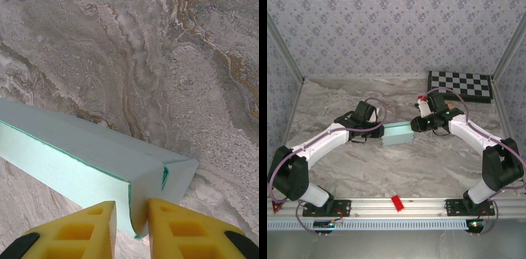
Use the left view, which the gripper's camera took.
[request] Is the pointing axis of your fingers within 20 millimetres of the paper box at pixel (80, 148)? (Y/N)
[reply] N
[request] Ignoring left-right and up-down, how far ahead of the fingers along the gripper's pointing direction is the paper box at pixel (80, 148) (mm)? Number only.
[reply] 35
